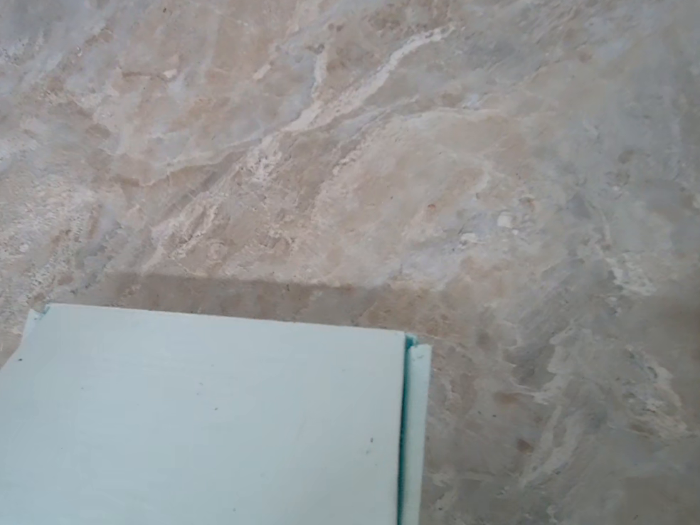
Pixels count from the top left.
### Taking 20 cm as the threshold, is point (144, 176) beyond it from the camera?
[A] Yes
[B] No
[A] Yes

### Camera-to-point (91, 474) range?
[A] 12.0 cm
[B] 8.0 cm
[A] 12.0 cm

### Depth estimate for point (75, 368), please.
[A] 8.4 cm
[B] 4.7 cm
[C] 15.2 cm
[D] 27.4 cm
[C] 15.2 cm

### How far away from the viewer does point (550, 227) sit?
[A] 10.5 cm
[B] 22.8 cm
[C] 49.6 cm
[B] 22.8 cm

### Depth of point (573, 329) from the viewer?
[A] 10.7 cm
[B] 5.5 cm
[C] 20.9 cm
[C] 20.9 cm

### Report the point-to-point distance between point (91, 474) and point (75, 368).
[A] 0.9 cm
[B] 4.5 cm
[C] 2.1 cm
[B] 4.5 cm

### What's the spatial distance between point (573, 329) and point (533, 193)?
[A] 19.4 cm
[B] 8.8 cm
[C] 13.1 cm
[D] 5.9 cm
[D] 5.9 cm

